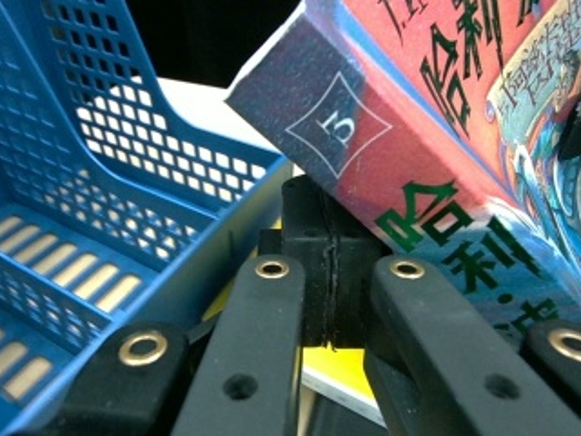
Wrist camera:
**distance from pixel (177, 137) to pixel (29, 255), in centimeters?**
15.4 cm.

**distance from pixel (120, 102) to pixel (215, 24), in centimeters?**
103.1 cm.

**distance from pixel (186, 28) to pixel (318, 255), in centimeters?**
139.7 cm.

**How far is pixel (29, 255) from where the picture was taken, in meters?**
0.320 m.

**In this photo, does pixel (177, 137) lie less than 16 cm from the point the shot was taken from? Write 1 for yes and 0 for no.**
0

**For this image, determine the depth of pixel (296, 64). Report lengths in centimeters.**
7.1 cm.

